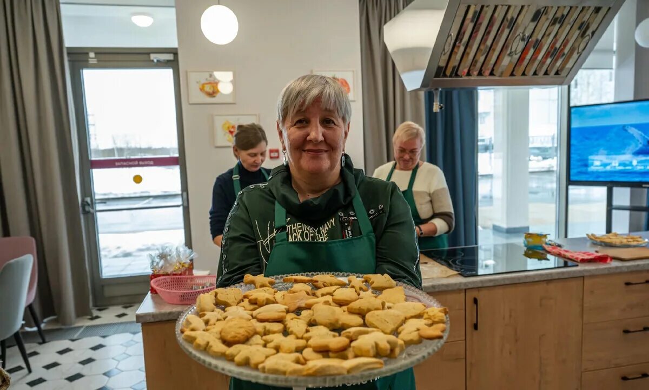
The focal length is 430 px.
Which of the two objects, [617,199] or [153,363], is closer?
[153,363]

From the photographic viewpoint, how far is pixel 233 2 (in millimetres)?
3490

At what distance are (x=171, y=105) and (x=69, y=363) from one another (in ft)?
7.85

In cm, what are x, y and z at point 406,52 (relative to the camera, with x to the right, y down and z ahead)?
(35, -60, 180)

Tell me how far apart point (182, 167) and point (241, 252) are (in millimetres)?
3298

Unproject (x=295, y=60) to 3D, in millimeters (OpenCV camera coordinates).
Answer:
(-252, -1145, 3666)

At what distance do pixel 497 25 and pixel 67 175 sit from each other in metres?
3.64

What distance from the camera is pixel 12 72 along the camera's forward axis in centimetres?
354

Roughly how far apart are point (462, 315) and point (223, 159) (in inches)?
94.0

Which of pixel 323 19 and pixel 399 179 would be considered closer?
pixel 399 179

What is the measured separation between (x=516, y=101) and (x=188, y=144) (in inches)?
161

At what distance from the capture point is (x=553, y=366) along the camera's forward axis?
201cm

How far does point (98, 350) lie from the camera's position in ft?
10.6

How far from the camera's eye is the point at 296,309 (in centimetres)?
96

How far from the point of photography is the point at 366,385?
1.00 metres

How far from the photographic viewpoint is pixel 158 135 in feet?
13.8

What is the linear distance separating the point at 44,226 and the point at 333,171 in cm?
345

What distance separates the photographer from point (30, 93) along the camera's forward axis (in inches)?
139

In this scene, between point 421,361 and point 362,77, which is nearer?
point 421,361

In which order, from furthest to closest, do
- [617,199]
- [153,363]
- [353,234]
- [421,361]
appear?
[617,199], [153,363], [353,234], [421,361]

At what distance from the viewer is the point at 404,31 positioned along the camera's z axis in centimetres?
176

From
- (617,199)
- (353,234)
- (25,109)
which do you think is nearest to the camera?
(353,234)

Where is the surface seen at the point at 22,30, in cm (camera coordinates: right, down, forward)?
(-248, -135, 352)
